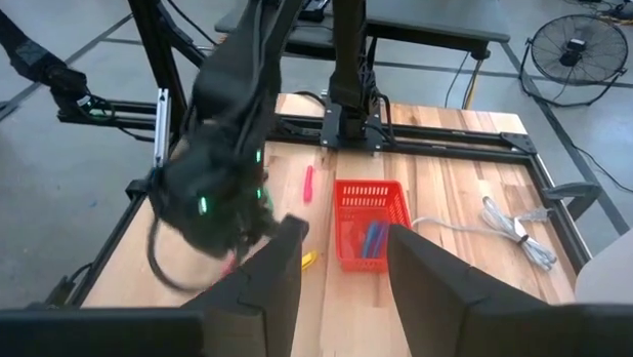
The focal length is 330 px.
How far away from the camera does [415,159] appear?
68.5 centimetres

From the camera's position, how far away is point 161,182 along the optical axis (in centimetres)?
29.7

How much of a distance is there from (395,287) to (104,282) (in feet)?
1.721

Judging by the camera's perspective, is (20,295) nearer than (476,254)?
No

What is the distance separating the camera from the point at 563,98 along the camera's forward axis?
8.018ft

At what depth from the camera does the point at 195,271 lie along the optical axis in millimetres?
498

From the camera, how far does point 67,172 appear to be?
173.7 centimetres

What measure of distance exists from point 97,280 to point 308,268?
1.025 ft

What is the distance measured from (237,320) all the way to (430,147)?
0.701 meters

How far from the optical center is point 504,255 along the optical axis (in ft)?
1.747

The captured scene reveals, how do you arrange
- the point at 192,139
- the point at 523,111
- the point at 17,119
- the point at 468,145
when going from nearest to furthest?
the point at 192,139
the point at 468,145
the point at 17,119
the point at 523,111

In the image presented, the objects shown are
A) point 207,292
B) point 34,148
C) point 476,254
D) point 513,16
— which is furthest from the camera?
point 513,16

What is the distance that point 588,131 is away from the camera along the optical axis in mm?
2188

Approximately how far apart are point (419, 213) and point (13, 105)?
8.866 feet

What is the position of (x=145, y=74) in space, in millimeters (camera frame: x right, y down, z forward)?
(-1266, -772, 2448)

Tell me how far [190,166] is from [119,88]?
8.072 feet

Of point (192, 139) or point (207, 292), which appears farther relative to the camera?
point (192, 139)

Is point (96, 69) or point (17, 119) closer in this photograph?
point (17, 119)

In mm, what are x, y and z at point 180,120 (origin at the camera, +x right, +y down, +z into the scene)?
(-286, -122, 697)

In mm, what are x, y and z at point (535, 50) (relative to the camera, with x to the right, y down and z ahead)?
(1602, -934, 2419)

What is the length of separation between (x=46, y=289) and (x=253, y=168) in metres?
1.465

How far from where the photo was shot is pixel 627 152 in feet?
6.736

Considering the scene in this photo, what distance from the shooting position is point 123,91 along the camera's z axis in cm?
229.0
